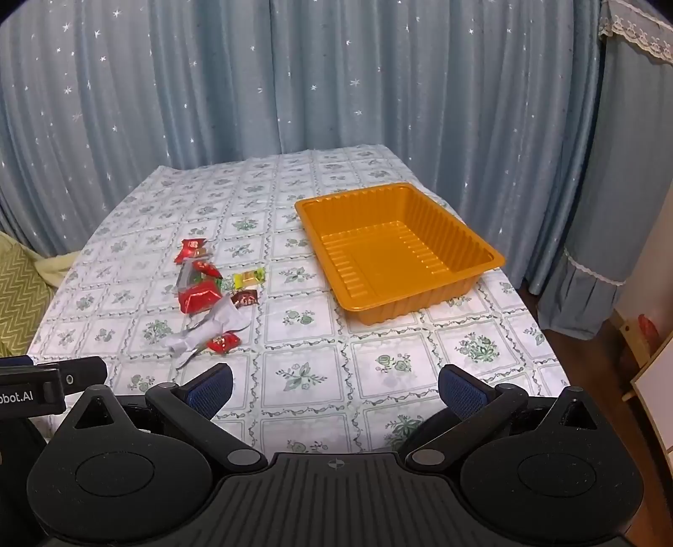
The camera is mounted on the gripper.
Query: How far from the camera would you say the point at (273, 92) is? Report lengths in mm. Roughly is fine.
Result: 820
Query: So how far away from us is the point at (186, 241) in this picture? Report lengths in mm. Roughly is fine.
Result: 518
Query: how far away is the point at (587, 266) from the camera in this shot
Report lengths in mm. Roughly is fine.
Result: 1022
